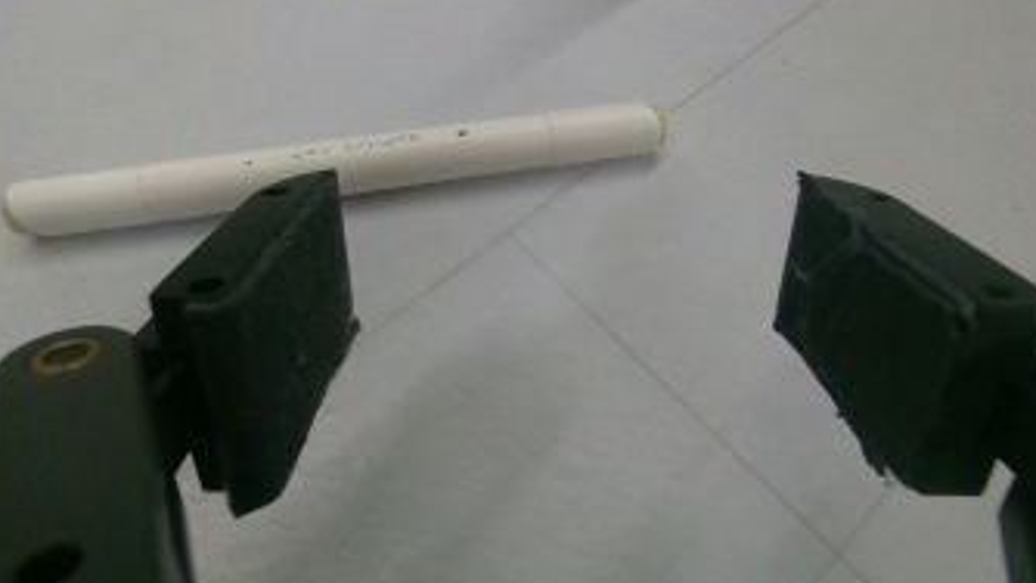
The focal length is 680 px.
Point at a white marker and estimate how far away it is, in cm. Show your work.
Position in the image: (190, 187)
Edges: (4, 214), (665, 123)
Size in pixels = sqrt((665 - 4)**2 + (214 - 123)**2) = 667 px
Physical size ~ 14.5 cm
Depth = focal length * physical size / size in pixels = 680 * 14.5 / 667 = 14.8 cm
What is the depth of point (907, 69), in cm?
18.3
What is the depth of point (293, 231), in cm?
9.1
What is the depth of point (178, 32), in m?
0.18
